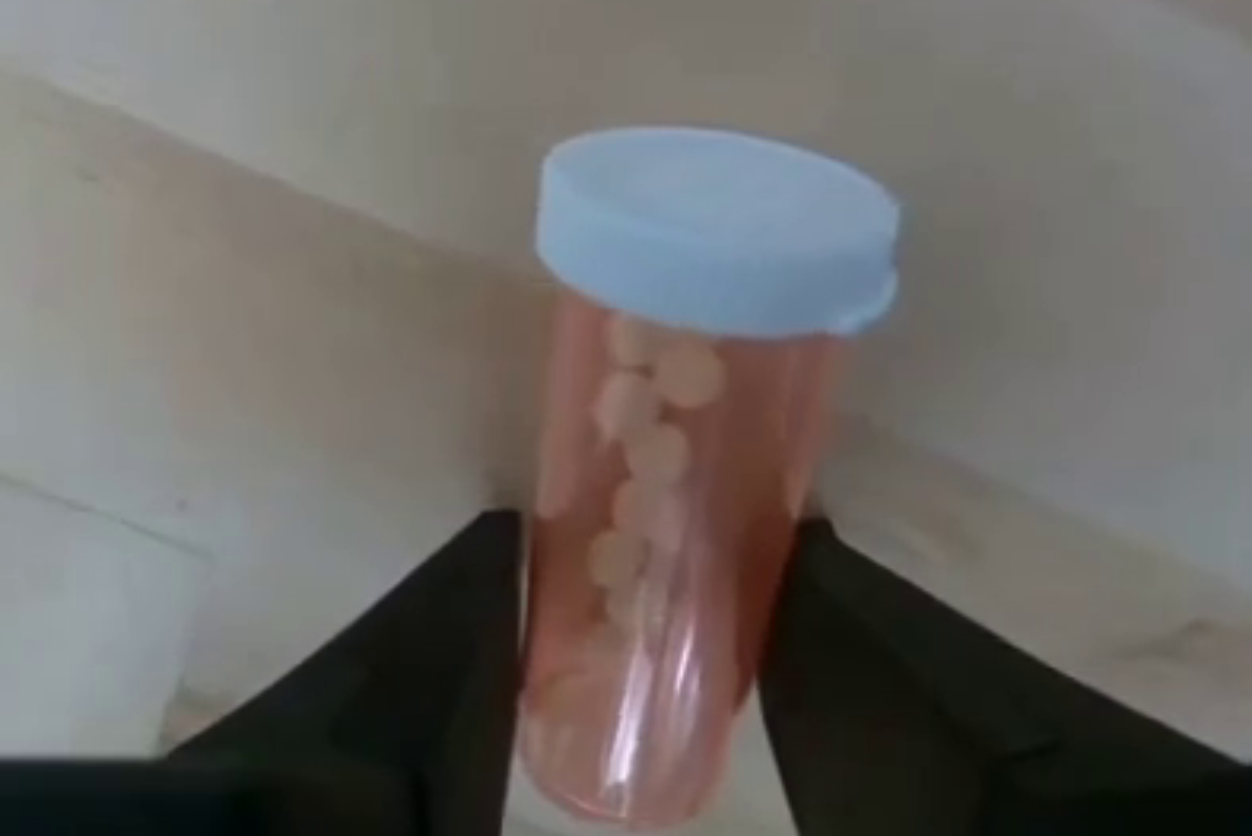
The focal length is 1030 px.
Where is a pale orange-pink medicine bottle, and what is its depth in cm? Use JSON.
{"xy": [713, 239], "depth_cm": 7.1}
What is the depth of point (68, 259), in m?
0.101
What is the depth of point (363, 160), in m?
0.094
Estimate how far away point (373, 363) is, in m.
0.104
